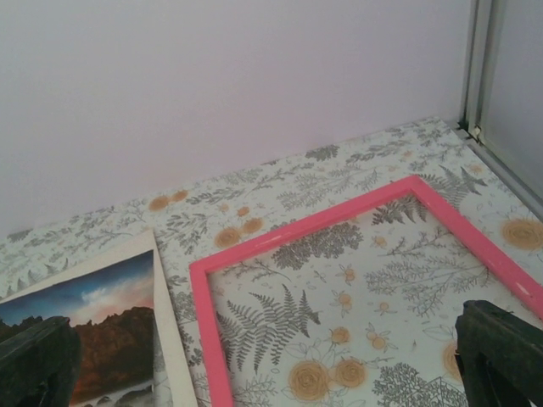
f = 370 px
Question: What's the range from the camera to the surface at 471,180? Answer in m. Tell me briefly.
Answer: The range from the camera to the surface at 471,180 is 0.503 m.

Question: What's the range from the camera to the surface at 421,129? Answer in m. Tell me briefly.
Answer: The range from the camera to the surface at 421,129 is 0.610 m.

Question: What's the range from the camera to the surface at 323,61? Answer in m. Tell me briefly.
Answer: The range from the camera to the surface at 323,61 is 0.542 m.

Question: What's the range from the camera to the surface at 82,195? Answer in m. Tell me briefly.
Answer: The range from the camera to the surface at 82,195 is 0.653 m.

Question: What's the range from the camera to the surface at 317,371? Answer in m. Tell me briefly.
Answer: The range from the camera to the surface at 317,371 is 0.364 m.

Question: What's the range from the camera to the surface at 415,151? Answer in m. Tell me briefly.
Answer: The range from the camera to the surface at 415,151 is 0.574 m.

